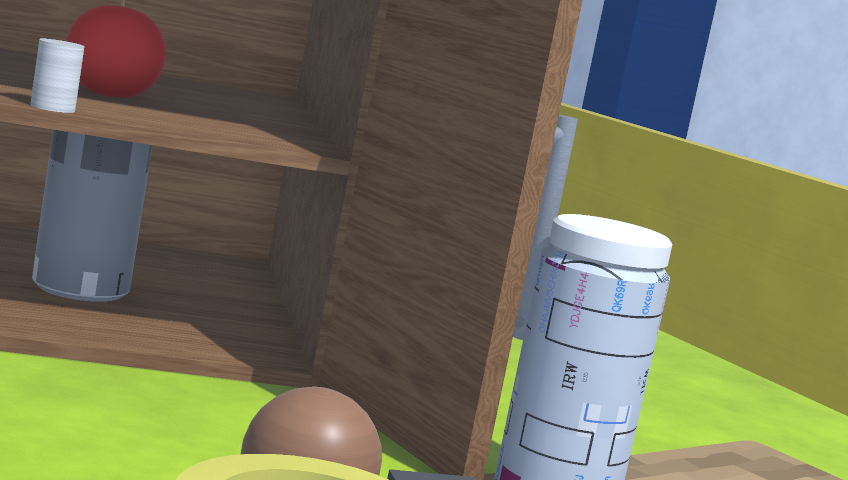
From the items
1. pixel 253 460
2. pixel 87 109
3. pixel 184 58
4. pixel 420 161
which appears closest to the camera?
pixel 253 460

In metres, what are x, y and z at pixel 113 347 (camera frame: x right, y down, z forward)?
(-0.188, 0.065, 0.886)

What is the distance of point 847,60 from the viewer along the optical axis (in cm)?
320.8

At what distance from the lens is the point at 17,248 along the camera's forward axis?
42.57 inches

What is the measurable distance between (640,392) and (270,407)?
0.204 metres

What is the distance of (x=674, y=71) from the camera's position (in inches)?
132.49

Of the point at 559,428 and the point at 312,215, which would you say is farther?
the point at 312,215

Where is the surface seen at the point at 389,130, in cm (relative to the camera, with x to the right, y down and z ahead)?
(-2.0, -6.4, 85.5)

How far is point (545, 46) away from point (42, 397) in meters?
0.334

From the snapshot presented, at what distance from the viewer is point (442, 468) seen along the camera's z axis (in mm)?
792

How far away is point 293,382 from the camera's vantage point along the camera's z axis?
906mm

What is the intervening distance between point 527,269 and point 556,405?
0.284 feet

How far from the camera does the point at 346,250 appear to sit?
2.913ft

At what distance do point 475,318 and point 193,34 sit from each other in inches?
18.71

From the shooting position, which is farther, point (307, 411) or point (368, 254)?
point (368, 254)

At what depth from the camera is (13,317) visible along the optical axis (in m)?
0.907

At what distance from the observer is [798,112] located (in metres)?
3.278
